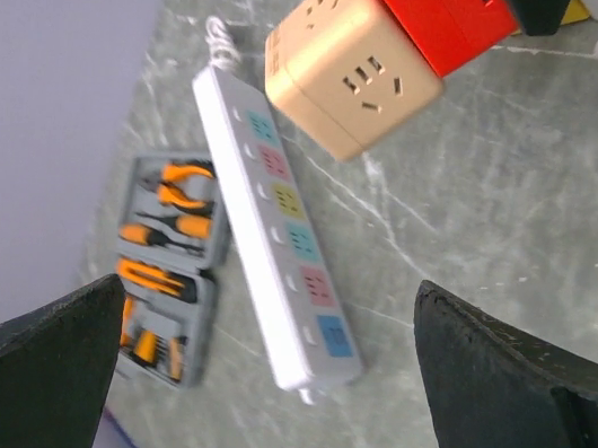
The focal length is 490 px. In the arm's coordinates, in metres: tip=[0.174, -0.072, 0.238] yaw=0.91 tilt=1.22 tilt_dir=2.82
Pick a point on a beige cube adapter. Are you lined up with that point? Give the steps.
Beige cube adapter: pixel (351, 77)
Where the gripper would land, going straight down: (515, 314)
Error right in the picture ≈ 0.004 m
Error up in the picture ≈ 0.088 m
Picture right, in the arm's axes = (cos(yaw), sin(yaw)) = (cos(0.91), sin(0.91)) = (0.614, 0.790)
Picture up, in the arm's axes = (-sin(yaw), cos(yaw)) = (-0.790, 0.614)
Move = error right × picture right + error up × picture up = 0.004 × (0.614, 0.790) + 0.088 × (-0.790, 0.614) = (-0.067, 0.057) m
Target = tip + move = (0.174, -0.072) + (-0.067, 0.057) = (0.107, -0.015) m
Distance to move = √((-0.067)² + 0.057²) = 0.088 m
Lined up (within 0.02 m)? 0.088 ≥ 0.02, so no
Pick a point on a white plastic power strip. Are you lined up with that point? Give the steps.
White plastic power strip: pixel (308, 339)
Where the gripper would land, going straight down: (515, 314)
Error right in the picture ≈ -0.121 m
Error up in the picture ≈ -0.017 m
Picture right, in the arm's axes = (cos(yaw), sin(yaw)) = (cos(0.91), sin(0.91)) = (0.614, 0.790)
Picture up, in the arm's axes = (-sin(yaw), cos(yaw)) = (-0.790, 0.614)
Move = error right × picture right + error up × picture up = -0.121 × (0.614, 0.790) + (-0.017) × (-0.790, 0.614) = (-0.061, -0.106) m
Target = tip + move = (0.174, -0.072) + (-0.061, -0.106) = (0.113, -0.178) m
Distance to move = √((-0.061)² + (-0.106)²) = 0.122 m
Lined up (within 0.02 m)? 0.122 ≥ 0.02, so no
